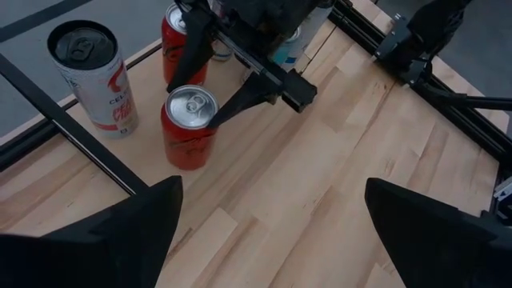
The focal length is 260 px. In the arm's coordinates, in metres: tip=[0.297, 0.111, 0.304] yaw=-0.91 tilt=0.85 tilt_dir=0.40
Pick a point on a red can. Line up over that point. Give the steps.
Red can: at (190, 126)
Where the gripper would land: (204, 251)
Offset right in the image ≈ -0.043 m
Offset up in the image ≈ 0.104 m
Image right, in the arm's axes = (cos(yaw), sin(yaw)) = (cos(-0.91), sin(-0.91)) = (0.614, -0.790)
Image up, in the arm's axes = (-sin(yaw), cos(yaw)) = (0.790, 0.614)
Move = offset right · image right + offset up · image up = -0.043 · (0.614, -0.790) + 0.104 · (0.790, 0.614) = (0.056, 0.098) m
Target = tip + move = (0.297, 0.111) + (0.056, 0.098) = (0.353, 0.209) m
Length of the move = √(0.056² + 0.098²) = 0.113 m
Lined up before moving (within 0.02 m)? 0.113 ≥ 0.02, so no
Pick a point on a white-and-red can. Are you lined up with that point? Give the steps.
White-and-red can: at (91, 76)
Where the gripper would land: (204, 251)
Offset right in the image ≈ -0.135 m
Offset up in the image ≈ 0.130 m
Image right, in the arm's axes = (cos(yaw), sin(yaw)) = (cos(-0.91), sin(-0.91)) = (0.614, -0.790)
Image up, in the arm's axes = (-sin(yaw), cos(yaw)) = (0.790, 0.614)
Move = offset right · image right + offset up · image up = -0.135 · (0.614, -0.790) + 0.130 · (0.790, 0.614) = (0.020, 0.186) m
Target = tip + move = (0.297, 0.111) + (0.020, 0.186) = (0.317, 0.297) m
Length of the move = √(0.020² + 0.186²) = 0.187 m
Lined up (within 0.02 m)? 0.187 ≥ 0.02, so no
